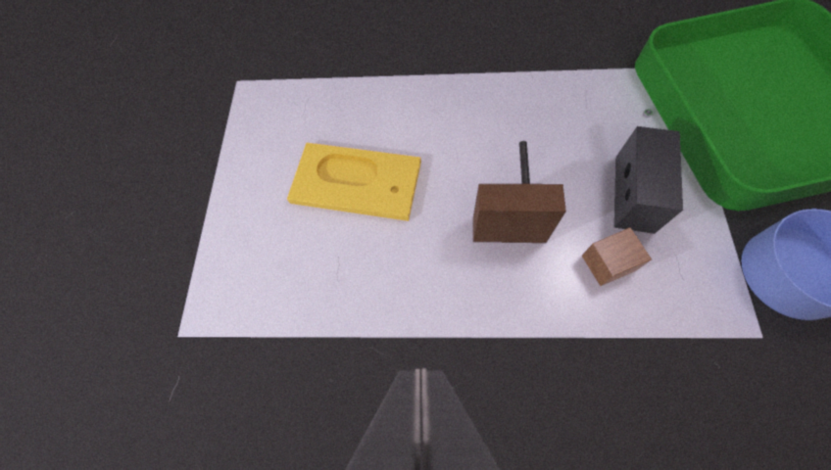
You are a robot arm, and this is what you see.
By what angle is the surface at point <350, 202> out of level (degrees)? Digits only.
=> 1
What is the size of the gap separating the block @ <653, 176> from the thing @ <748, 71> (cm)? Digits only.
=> 3.7
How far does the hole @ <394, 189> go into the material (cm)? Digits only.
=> 0.6
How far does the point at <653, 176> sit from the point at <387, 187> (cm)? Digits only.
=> 28.5
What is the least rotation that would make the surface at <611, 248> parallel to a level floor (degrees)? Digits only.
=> 0
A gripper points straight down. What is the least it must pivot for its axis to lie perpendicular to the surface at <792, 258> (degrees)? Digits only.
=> 0
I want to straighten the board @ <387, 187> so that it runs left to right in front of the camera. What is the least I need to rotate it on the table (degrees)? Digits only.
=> 11
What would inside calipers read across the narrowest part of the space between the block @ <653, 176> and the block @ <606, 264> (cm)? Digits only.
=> 1.6
